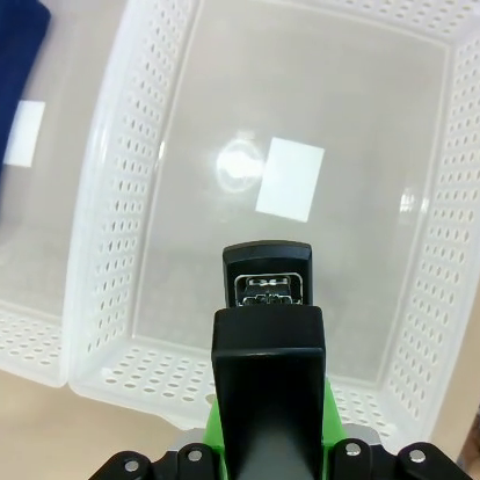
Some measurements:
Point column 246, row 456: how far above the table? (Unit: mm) Its height is 187 millimetres.
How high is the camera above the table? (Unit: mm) The camera is at 282 millimetres.
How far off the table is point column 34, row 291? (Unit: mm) Its height is 0 millimetres.
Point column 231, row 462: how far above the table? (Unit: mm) Its height is 185 millimetres.
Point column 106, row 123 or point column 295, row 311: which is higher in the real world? It's point column 295, row 311.
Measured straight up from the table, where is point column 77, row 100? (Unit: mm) Its height is 0 millimetres.
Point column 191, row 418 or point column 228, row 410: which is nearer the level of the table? Point column 191, row 418 is lower.
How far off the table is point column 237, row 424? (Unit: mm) Its height is 191 millimetres.
